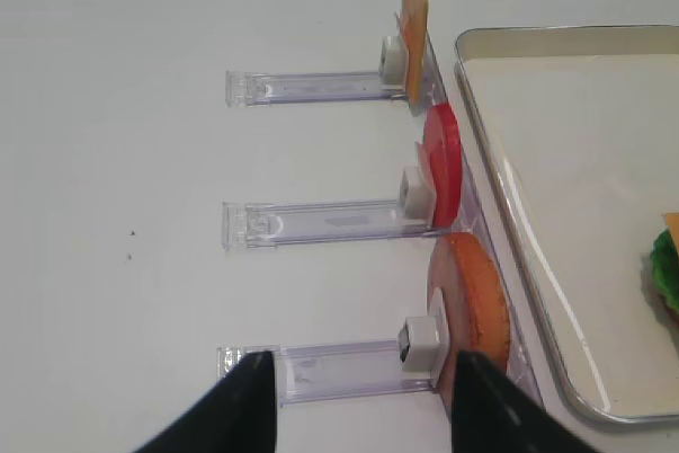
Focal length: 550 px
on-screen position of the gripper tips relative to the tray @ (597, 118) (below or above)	below
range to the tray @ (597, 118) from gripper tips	420mm
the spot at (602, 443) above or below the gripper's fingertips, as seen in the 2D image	below
